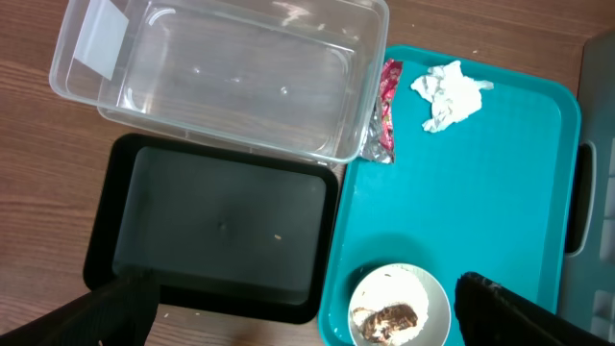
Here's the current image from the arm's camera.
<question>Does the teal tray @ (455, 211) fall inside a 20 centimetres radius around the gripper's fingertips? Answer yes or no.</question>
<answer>no</answer>
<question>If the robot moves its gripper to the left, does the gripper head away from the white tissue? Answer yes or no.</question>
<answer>yes</answer>
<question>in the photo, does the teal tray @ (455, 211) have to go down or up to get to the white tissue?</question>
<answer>up</answer>
